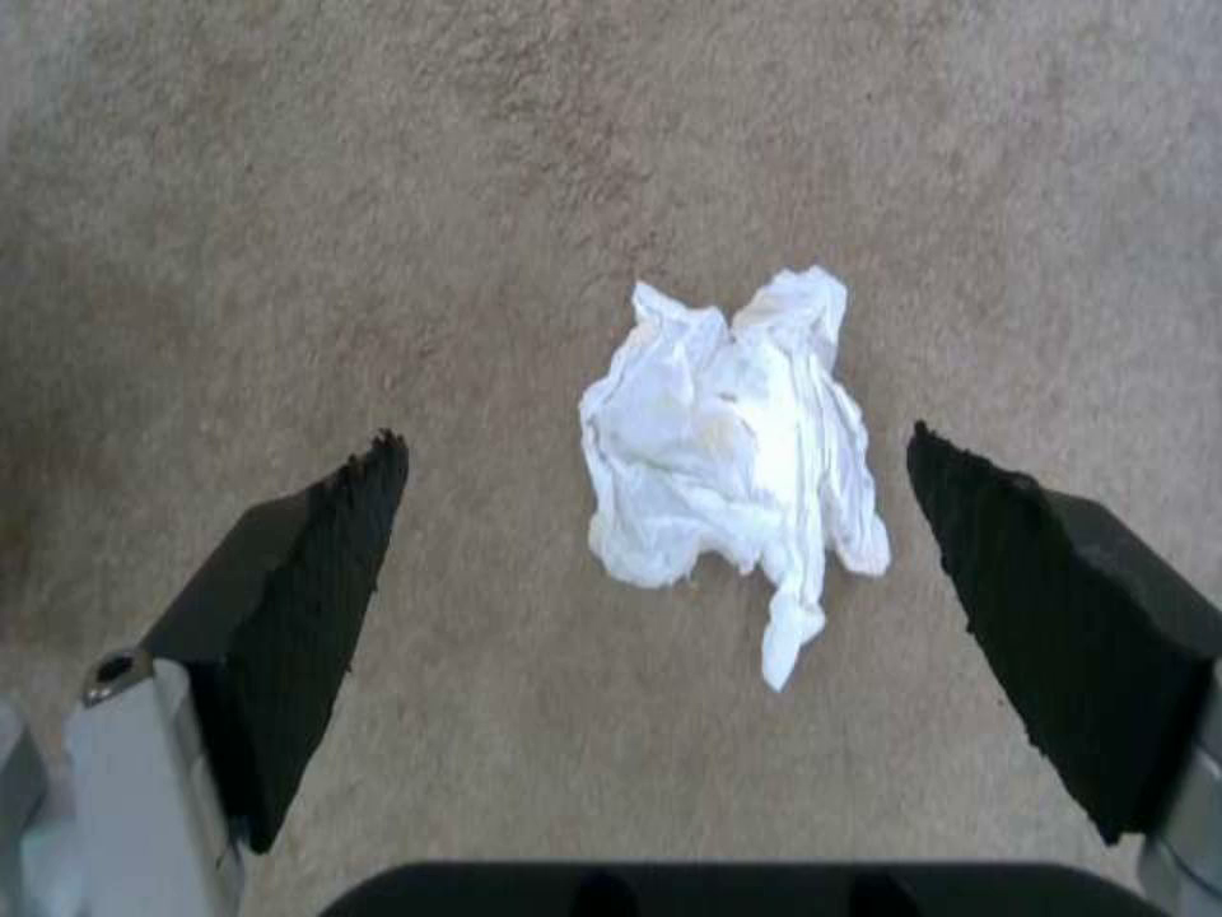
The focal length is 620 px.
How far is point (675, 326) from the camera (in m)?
0.23
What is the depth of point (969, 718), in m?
0.21
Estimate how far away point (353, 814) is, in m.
0.24
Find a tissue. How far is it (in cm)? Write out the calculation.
Location: (733, 446)
Edges: (594, 496), (870, 472)
Span in the image = √((870 − 594)² + (496 − 472)²) = 277 px
True span ≈ 9.8 cm
Depth = focal length × true span / span in the image = 620 × 9.8 / 277 = 21.9 cm
